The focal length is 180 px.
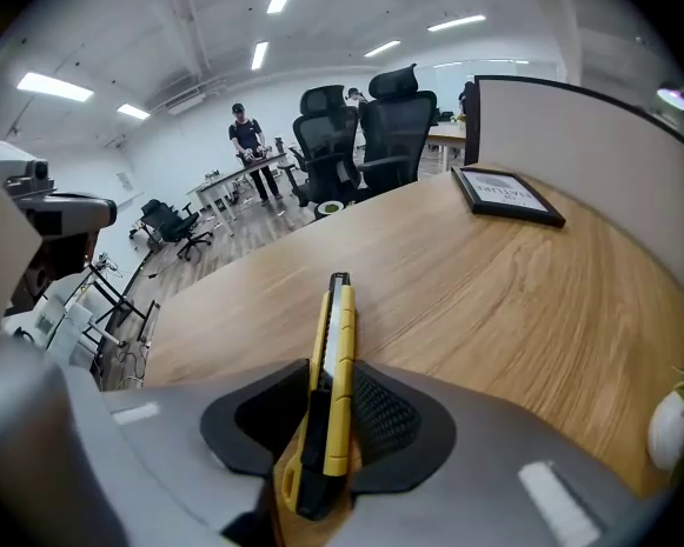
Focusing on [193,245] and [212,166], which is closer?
[193,245]

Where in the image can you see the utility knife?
(334,337)

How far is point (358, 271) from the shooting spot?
0.604 feet

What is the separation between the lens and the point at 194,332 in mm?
168

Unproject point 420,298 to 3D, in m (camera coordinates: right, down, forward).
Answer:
(0.068, 0.021, 0.147)

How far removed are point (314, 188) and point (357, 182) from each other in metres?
0.393

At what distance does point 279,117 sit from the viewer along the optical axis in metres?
3.829

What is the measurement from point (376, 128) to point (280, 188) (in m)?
3.307

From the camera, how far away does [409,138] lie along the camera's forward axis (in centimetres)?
78.6

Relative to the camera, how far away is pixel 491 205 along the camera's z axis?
0.669 feet

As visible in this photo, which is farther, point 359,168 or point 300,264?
point 359,168

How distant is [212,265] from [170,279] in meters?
0.916

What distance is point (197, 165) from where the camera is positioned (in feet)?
11.928

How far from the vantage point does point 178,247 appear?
9.193ft

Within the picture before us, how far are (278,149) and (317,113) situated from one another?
7.896 feet

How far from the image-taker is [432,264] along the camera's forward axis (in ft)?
0.560

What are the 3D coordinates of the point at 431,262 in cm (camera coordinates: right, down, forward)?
(9.1, -1.1, 17.2)

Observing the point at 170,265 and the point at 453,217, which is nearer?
the point at 453,217
